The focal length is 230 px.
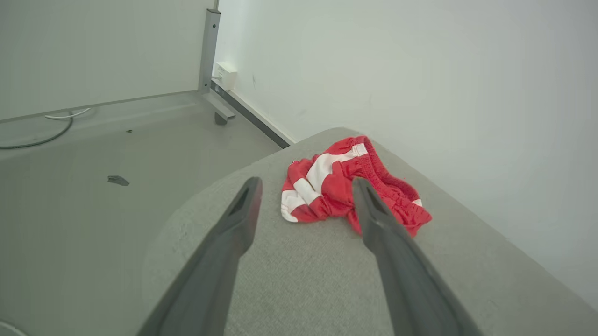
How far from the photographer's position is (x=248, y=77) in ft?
2.975

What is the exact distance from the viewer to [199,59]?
0.746 metres

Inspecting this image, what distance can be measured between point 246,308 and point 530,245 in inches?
30.77

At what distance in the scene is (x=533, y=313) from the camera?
0.304 metres

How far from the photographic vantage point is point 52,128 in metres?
0.504

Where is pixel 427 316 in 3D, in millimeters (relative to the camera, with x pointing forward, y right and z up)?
(55, 32, -35)

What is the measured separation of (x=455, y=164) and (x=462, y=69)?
24.8cm

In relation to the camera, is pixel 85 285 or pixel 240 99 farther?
pixel 240 99

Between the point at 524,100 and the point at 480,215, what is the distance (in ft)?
1.046

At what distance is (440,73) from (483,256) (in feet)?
1.489

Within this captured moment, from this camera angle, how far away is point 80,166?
460mm

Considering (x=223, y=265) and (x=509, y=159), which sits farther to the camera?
(x=509, y=159)

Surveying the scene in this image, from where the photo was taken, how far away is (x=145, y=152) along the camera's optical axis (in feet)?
1.854

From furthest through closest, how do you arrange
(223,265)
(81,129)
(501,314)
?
(81,129), (501,314), (223,265)

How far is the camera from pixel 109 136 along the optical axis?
55.3cm

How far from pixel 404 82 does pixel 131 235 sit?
0.739 m

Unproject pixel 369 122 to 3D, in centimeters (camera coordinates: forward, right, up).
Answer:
(71.2, 21.8, 17.2)

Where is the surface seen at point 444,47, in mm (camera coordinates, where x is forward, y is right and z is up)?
(547, 359, 321)

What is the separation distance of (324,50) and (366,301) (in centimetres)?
70.7

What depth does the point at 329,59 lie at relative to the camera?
710mm

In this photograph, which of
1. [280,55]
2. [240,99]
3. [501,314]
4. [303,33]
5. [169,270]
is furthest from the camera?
[240,99]

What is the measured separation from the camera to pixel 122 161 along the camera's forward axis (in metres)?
0.517
